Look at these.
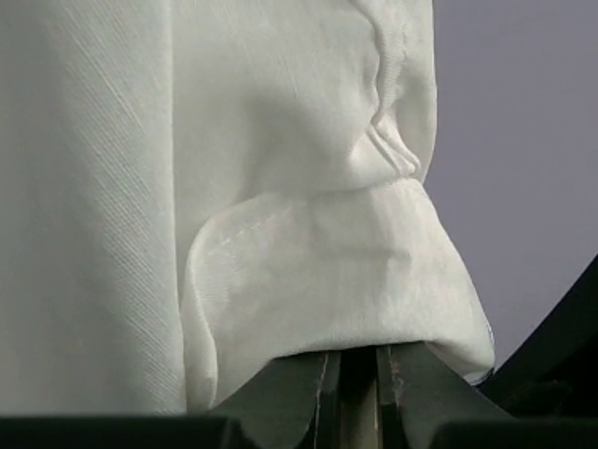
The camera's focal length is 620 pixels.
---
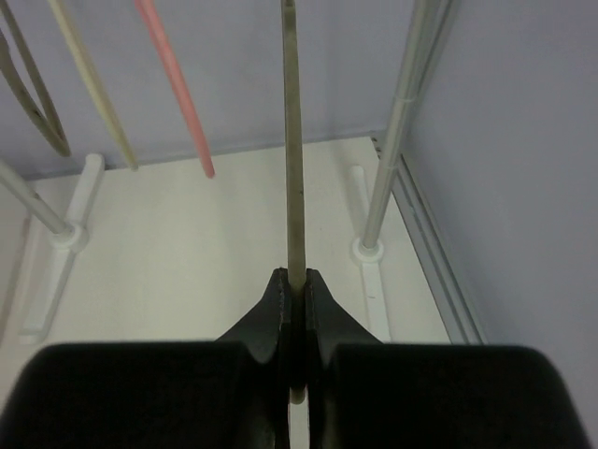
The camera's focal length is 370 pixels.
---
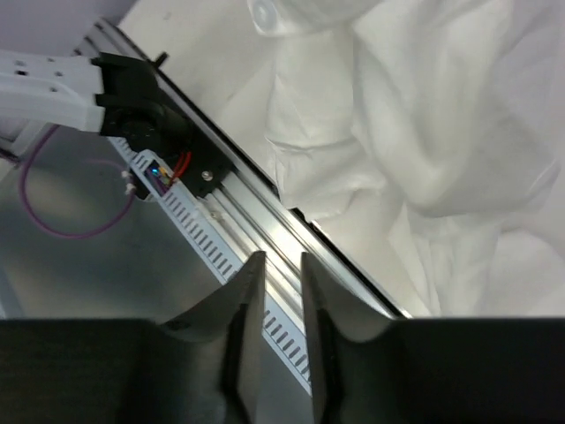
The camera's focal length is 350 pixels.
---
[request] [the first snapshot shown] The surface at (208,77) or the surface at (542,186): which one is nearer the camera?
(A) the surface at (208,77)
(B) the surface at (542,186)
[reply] A
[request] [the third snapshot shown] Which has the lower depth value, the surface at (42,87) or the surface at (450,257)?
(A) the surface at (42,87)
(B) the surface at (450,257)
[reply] B
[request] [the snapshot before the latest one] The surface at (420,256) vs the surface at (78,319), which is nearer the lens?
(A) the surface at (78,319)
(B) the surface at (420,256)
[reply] A
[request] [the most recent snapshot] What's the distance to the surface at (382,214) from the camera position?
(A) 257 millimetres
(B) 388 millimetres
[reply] B
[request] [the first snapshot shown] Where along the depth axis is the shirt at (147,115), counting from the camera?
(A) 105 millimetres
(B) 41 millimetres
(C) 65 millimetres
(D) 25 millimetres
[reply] A
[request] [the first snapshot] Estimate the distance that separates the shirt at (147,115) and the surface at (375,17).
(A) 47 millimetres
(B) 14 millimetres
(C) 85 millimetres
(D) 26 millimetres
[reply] A
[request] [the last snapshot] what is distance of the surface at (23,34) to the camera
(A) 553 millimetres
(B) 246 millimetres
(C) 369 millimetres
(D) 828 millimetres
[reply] A
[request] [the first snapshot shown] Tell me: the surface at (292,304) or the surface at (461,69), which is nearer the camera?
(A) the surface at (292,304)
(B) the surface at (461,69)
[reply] A
